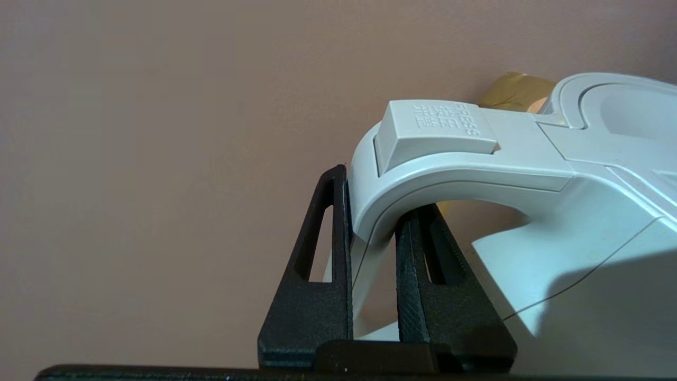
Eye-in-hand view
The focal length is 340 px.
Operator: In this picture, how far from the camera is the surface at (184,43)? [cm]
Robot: 25.3
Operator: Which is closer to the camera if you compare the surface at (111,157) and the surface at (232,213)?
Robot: surface at (111,157)
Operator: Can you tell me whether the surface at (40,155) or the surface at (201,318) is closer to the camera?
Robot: surface at (40,155)
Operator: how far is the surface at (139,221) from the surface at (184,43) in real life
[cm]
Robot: 16.2
